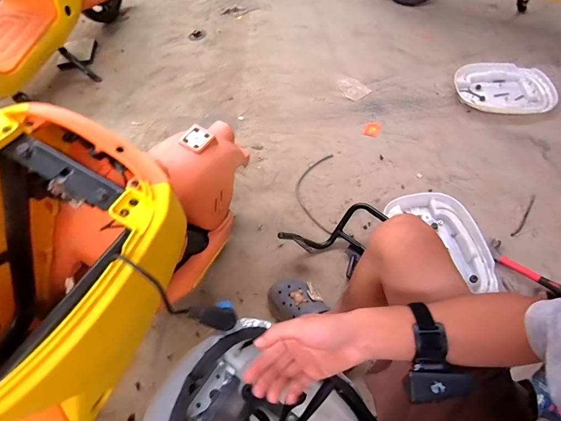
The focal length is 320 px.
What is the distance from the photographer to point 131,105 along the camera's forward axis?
55.48 inches

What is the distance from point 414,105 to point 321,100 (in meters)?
0.361

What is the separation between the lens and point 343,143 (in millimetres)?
1160

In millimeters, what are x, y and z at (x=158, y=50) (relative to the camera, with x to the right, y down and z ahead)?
(-574, -760, 1596)

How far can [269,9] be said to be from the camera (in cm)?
159.7

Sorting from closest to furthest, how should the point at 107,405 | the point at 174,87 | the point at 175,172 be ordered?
1. the point at 175,172
2. the point at 107,405
3. the point at 174,87

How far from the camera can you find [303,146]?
3.796 ft

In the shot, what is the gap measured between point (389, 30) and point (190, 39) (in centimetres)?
95.9

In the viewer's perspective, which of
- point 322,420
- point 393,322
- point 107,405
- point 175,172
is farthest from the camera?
point 107,405

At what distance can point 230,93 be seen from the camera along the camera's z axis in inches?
53.13

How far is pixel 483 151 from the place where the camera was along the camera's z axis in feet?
3.532

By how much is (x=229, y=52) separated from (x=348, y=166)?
0.891 meters

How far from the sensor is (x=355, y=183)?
103.8 cm

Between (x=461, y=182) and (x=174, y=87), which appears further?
(x=174, y=87)

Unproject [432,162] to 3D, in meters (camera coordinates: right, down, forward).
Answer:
(0.522, -0.166, 1.070)

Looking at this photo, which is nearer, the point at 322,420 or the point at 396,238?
the point at 396,238

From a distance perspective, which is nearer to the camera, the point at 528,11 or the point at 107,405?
the point at 107,405

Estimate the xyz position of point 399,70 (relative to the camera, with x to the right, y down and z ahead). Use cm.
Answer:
(51.1, -59.7, 134.3)

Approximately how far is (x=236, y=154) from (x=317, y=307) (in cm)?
42.2

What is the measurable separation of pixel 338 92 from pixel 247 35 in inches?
24.92

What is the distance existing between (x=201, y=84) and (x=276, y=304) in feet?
3.342

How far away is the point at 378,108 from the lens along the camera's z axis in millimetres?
1230

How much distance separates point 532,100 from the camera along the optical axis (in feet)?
3.872
